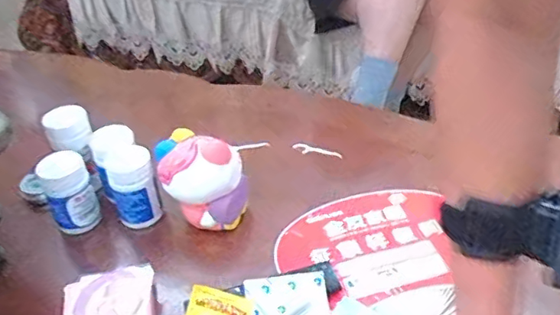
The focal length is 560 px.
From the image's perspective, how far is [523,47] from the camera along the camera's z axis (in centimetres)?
29.5

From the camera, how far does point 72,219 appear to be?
0.68 metres

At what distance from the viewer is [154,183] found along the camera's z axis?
0.67 meters

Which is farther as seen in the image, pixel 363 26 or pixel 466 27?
pixel 363 26

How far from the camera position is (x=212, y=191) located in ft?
2.10

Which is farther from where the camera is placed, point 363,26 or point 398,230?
point 363,26

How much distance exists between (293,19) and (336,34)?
127mm

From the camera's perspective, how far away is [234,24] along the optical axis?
170.8 cm

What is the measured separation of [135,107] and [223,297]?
0.54 m

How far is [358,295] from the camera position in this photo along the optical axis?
579 millimetres

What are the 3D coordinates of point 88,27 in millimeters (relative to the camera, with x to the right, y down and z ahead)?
(-685, -466, 2016)

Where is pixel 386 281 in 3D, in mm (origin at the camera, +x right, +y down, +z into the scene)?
(113, 131, 592)

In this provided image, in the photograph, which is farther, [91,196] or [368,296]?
[91,196]

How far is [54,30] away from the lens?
210.9 centimetres

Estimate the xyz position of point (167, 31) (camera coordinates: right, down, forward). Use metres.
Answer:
(-0.364, -0.406, 1.816)

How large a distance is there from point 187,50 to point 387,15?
2.594ft

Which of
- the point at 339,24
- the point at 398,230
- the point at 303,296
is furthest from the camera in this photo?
the point at 339,24

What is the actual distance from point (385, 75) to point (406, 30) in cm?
10.9

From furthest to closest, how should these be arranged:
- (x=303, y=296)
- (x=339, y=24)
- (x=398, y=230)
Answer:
(x=339, y=24) → (x=398, y=230) → (x=303, y=296)

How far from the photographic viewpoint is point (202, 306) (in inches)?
21.53

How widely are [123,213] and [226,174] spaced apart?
0.14 meters

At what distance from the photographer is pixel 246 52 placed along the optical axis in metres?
1.70

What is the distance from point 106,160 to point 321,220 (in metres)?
0.26
